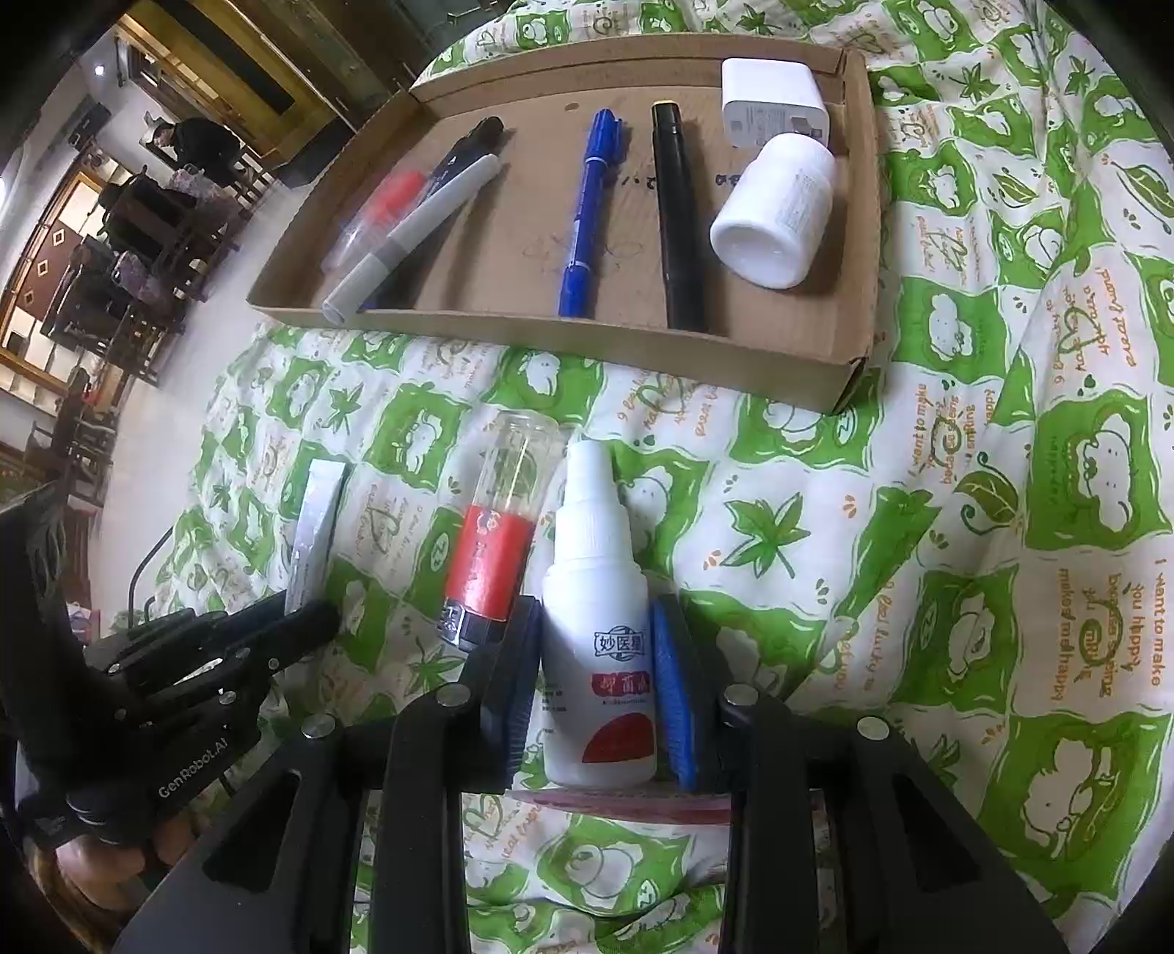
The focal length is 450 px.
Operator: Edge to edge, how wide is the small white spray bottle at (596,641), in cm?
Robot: approx. 2.6 centimetres
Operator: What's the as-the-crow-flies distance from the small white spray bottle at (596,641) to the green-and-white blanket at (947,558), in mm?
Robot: approx. 95 millimetres
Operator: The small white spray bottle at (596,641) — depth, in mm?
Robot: approx. 104 millimetres
